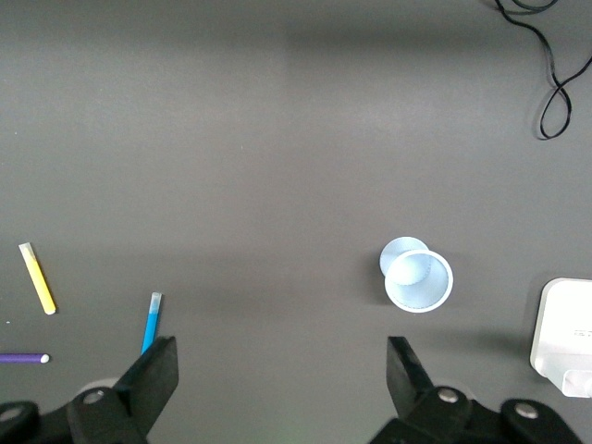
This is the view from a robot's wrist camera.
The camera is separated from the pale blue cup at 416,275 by 573 millimeters.
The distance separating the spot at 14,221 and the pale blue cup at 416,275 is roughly 688 millimeters.
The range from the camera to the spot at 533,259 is 566 millimeters.
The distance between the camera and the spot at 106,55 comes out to 552 millimeters.
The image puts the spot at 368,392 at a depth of 627 millimeters.
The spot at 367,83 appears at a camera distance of 535 millimeters.
